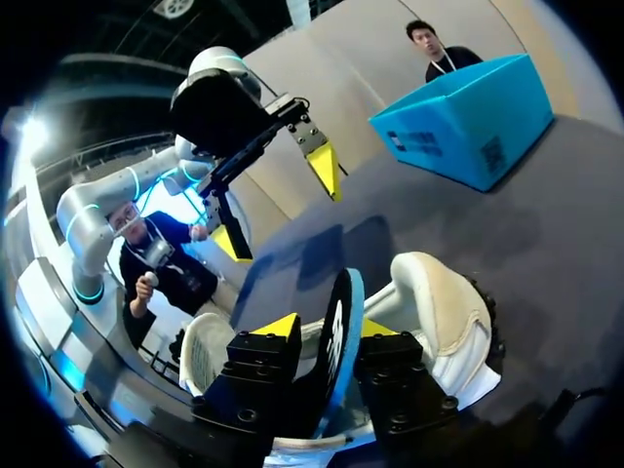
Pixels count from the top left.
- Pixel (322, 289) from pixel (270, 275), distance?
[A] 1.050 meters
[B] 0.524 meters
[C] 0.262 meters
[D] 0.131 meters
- [C]
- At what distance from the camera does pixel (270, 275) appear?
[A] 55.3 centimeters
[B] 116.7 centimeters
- [A]
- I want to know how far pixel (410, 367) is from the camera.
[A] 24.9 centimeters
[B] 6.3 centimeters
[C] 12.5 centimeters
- [B]
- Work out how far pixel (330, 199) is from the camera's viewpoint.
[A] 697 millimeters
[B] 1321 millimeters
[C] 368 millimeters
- [A]
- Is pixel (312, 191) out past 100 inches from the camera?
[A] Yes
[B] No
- [B]
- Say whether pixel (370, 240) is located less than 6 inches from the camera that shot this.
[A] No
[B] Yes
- [A]
